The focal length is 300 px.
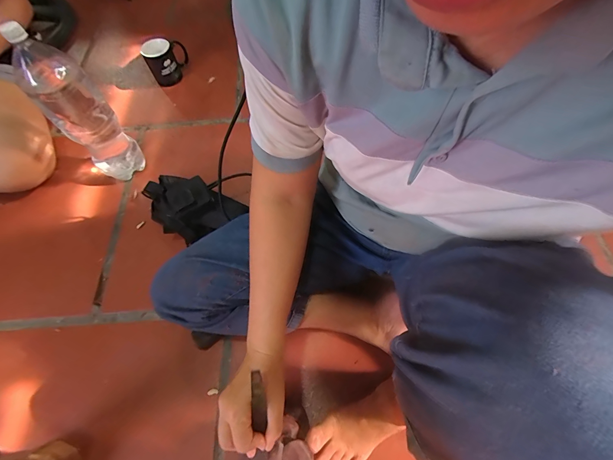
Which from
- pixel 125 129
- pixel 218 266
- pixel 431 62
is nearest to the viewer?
pixel 431 62

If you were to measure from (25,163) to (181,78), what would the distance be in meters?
0.46

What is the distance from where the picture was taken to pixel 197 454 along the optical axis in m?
0.49

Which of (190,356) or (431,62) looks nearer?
(431,62)

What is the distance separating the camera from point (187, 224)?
2.005 ft

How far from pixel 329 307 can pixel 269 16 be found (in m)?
0.41

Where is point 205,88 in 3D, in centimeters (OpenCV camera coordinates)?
(-29.6, -41.4, 87.9)

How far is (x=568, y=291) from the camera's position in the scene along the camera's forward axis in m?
0.14

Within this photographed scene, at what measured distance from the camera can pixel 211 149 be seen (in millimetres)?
787

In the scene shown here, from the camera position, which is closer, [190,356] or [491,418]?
[491,418]

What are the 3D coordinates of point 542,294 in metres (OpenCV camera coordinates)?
(0.111, 0.030, 0.141)

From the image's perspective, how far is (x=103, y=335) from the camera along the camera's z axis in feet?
1.90

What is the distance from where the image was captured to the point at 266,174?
34.8 cm

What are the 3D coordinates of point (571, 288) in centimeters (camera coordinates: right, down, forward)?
(12.4, 2.7, 14.0)

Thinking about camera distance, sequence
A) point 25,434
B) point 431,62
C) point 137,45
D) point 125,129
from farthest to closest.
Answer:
point 137,45 > point 125,129 > point 25,434 > point 431,62

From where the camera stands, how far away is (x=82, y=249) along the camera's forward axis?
663mm

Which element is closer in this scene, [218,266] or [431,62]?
[431,62]

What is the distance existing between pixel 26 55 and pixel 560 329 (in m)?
0.80

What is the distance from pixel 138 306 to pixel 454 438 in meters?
0.59

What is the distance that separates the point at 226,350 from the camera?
1.809 ft

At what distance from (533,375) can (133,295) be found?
646 millimetres

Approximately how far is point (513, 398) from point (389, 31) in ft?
0.59

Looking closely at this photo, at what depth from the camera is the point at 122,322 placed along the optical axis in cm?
58.4
